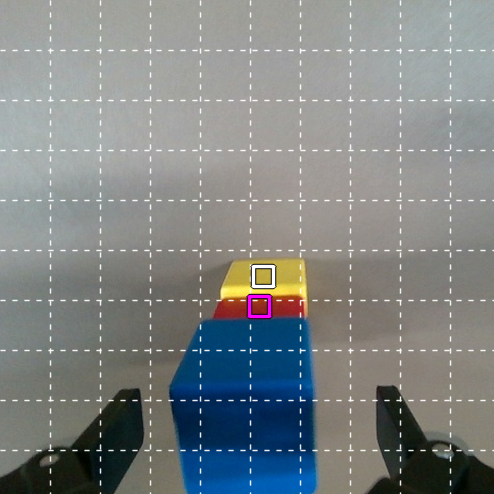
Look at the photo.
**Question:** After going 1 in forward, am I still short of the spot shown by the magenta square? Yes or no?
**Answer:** yes

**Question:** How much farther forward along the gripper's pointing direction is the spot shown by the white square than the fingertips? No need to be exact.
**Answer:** 3 in

